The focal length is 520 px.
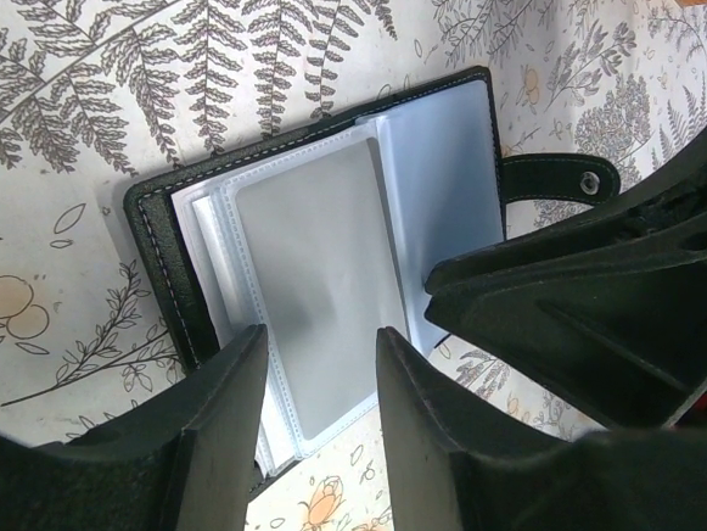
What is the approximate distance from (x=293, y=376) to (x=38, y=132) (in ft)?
0.312

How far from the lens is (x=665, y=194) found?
0.593 feet

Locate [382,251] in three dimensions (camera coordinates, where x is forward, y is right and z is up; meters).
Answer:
(0.180, 0.010, 0.005)

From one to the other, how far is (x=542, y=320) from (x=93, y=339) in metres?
0.133

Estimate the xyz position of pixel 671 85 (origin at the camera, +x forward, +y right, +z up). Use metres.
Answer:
(0.370, 0.220, 0.124)

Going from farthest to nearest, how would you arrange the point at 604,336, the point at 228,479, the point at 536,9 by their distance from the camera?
the point at 536,9
the point at 604,336
the point at 228,479

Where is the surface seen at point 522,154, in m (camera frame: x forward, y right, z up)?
(0.251, 0.080, 0.053)

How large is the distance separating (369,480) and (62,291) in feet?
0.471

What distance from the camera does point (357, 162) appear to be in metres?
0.167

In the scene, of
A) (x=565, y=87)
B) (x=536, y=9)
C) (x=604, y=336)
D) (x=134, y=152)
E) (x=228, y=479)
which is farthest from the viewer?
(x=565, y=87)

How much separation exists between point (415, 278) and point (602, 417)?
7.6 cm

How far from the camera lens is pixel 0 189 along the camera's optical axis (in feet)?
0.355

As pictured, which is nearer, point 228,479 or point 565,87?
point 228,479

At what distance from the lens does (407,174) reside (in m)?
0.183

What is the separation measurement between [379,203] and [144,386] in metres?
0.092

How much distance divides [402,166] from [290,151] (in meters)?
0.046

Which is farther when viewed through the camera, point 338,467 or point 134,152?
point 338,467

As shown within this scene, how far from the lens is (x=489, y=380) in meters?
0.265

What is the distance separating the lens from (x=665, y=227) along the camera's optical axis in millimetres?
184

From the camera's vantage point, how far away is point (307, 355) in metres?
0.163

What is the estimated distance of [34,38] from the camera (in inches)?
4.26

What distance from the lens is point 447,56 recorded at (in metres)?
0.202

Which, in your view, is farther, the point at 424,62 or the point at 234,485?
the point at 424,62
